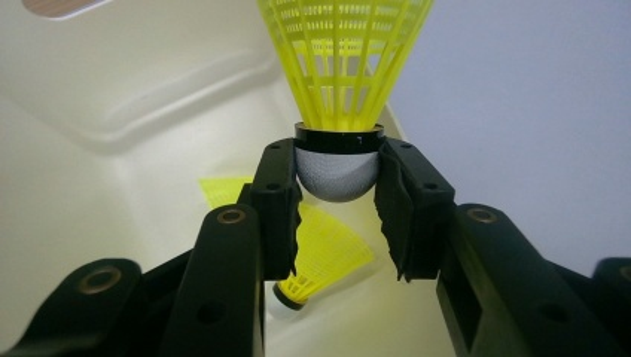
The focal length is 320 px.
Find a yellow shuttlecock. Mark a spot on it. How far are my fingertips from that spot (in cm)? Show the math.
Where the fingertips would meet: pixel (344, 184), depth ≈ 11.2 cm
Yellow shuttlecock: pixel (334, 250), depth ≈ 22.9 cm
Ahead = object depth − fingertip depth = 22.9 − 11.2 = 11.7 cm
Right of the fingertips ≈ 0.3 cm
Down from the fingertips ≈ 4.9 cm
Straight-line distance = √(ahead² + right² + down²) = √(11.7² + 0.3² + 4.9²) = 12.7 cm
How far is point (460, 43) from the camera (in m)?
0.281
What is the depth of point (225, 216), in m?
0.078
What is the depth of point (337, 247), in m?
0.231
